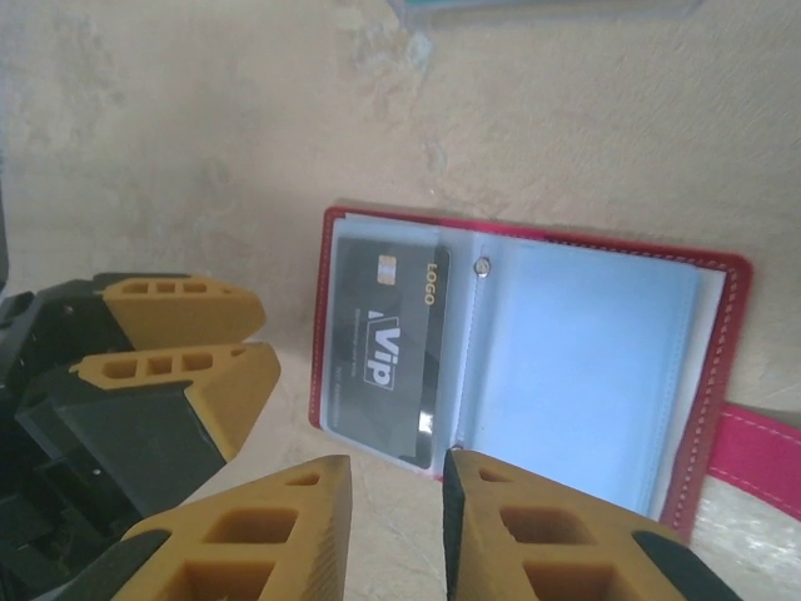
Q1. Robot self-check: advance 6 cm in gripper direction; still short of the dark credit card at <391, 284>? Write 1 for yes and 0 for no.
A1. 1

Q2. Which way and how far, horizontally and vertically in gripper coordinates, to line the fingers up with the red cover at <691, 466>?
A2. right by 8.4 cm, then down by 3.6 cm

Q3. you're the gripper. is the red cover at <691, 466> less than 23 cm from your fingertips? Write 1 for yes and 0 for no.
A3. 1

